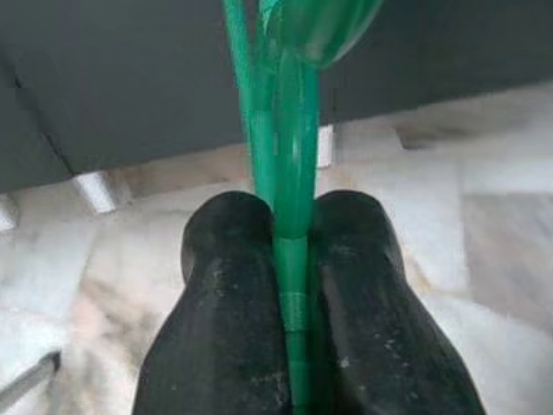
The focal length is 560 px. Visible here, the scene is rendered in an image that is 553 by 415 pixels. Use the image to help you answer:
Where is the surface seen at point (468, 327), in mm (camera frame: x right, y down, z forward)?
(271, 170, 815)

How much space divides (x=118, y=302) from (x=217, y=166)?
0.300 m

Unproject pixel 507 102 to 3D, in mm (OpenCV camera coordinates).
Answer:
(416, -190, 1038)

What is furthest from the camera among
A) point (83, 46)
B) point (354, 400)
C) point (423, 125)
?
point (423, 125)

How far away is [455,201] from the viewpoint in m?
0.929

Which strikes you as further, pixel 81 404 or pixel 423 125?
pixel 423 125

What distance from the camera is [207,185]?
999mm

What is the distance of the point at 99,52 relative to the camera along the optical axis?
23.09 inches

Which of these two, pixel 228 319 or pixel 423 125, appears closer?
pixel 228 319

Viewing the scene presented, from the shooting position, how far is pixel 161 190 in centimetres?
100.1

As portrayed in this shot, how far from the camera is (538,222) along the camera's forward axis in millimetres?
896

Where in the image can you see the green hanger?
(285, 143)

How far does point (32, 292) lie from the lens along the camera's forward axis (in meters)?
0.907

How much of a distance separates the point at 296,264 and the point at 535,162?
975 mm

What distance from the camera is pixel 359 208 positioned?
0.087 metres

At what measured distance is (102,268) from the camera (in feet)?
3.025

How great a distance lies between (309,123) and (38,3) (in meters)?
0.531

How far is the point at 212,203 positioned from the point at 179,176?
943 millimetres
